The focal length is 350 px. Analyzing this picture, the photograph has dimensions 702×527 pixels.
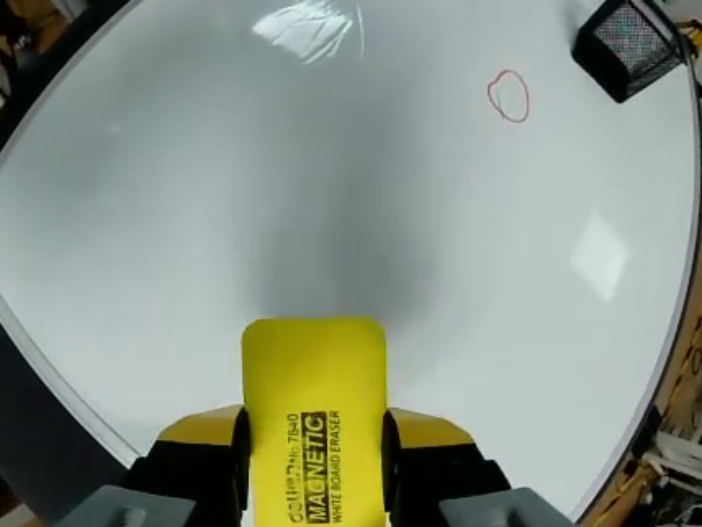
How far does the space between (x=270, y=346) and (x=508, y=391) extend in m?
0.164

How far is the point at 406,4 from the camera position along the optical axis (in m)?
0.217

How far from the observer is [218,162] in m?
0.188

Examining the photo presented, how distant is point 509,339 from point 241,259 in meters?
0.168

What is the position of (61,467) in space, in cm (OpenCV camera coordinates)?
(-20.7, 15.3, 15.1)

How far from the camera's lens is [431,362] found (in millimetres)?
189

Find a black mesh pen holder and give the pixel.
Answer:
(625, 25)

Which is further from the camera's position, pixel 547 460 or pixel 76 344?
pixel 547 460

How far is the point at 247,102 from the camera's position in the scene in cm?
19.4

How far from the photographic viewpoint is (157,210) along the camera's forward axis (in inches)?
7.11

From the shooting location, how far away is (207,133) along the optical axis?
0.189 m

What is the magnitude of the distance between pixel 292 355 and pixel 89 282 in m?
0.161

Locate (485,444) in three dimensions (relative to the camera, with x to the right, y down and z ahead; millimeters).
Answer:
(89, 115, 188)

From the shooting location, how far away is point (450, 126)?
8.13 inches

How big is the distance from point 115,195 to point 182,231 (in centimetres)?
5.7

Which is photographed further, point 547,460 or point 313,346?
point 547,460

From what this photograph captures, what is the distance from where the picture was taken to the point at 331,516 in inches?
3.50
